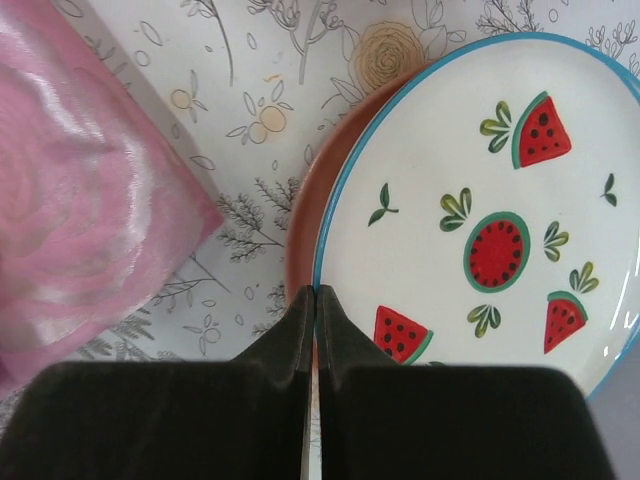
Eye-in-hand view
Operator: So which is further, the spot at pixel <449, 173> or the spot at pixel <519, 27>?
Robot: My answer is the spot at pixel <519, 27>.
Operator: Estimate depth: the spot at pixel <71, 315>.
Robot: Looks like 0.168 m.
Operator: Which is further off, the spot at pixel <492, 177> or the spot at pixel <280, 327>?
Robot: I think the spot at pixel <492, 177>.
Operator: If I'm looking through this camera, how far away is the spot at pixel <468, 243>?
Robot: Looks like 0.190 m.
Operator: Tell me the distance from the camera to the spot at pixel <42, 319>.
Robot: Roughly 0.167 m from the viewpoint.
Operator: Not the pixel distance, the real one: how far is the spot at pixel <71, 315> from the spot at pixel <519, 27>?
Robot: Around 0.262 m, point to point.
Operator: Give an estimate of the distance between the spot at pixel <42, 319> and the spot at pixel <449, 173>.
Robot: They're about 0.189 m apart.
